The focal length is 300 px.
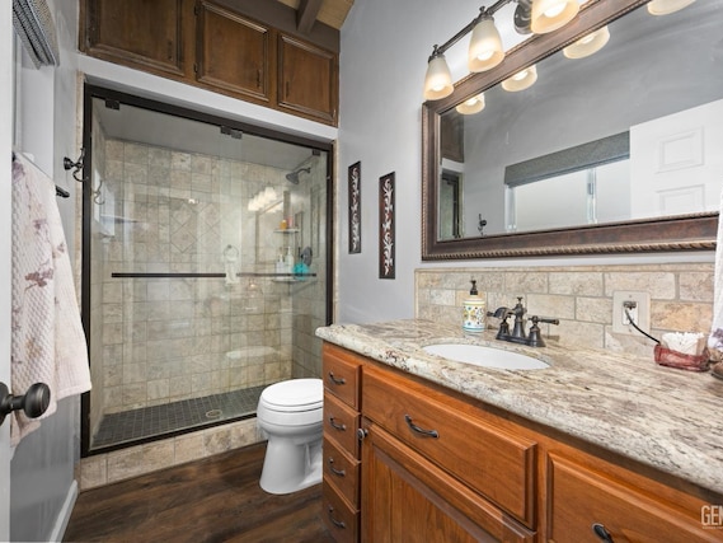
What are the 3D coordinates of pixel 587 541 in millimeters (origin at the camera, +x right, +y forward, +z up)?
(369, 521, -443)

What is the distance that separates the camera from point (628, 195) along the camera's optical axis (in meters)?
0.97

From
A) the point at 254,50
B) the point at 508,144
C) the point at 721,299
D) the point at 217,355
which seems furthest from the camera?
the point at 217,355

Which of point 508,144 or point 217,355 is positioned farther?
point 217,355

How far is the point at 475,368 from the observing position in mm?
793

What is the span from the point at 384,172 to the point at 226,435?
1.96 meters

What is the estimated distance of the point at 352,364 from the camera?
110 cm

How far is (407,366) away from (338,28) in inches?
104

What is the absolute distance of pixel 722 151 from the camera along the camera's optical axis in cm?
81

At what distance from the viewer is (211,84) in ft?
6.02

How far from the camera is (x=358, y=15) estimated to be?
2153 mm

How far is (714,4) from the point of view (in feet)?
2.76

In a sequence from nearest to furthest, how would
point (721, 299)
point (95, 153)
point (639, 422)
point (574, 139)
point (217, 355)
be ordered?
point (639, 422) → point (721, 299) → point (574, 139) → point (95, 153) → point (217, 355)

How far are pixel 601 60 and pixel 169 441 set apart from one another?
8.75 feet

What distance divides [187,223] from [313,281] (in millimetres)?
1080

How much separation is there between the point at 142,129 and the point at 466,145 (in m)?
2.02

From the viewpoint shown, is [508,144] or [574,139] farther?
[508,144]

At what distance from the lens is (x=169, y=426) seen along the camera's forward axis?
185 centimetres

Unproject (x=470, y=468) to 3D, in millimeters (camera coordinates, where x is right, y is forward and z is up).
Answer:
(245, 703, -447)

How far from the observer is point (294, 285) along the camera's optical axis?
8.65 ft

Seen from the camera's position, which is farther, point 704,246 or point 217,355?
point 217,355

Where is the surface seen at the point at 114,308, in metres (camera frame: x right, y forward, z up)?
(-1.70, 1.98, -0.25)

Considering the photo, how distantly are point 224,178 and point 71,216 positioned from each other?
1.10 m
